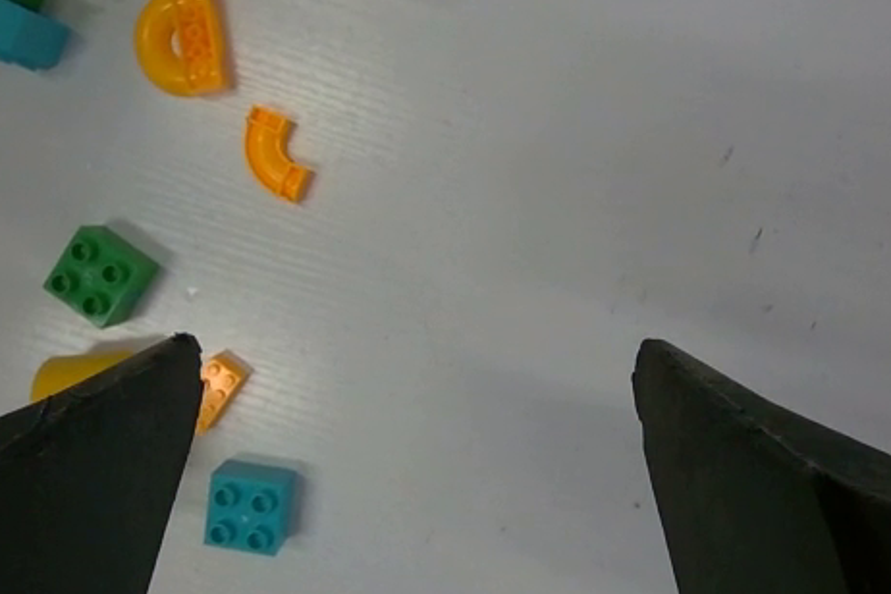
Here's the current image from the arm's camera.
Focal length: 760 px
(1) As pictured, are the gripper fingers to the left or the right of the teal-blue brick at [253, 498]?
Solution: Right.
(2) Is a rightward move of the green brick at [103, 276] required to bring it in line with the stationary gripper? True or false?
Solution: True.
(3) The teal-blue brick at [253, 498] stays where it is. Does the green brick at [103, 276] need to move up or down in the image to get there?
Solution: Down.
